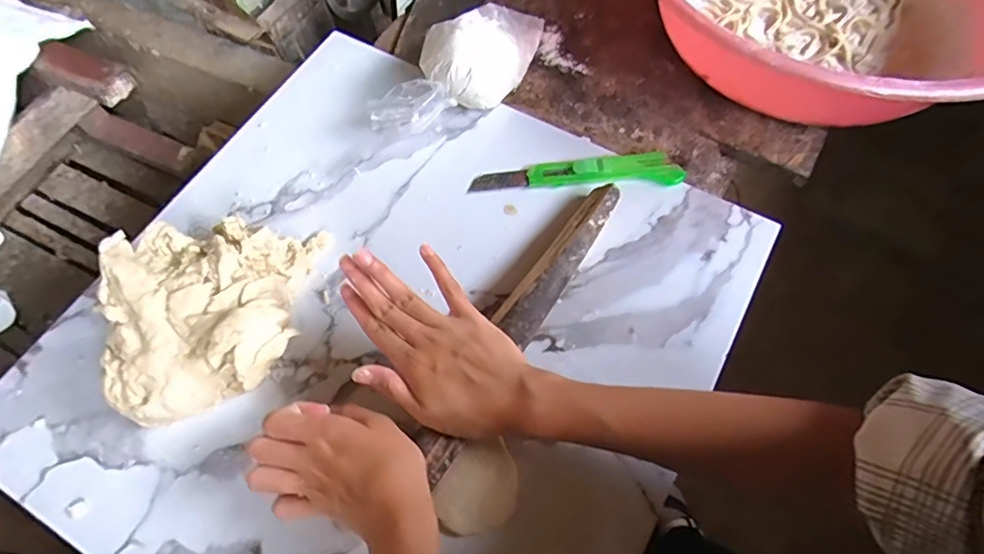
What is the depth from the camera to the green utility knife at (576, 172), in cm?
50.0
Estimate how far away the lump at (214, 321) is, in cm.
41.3
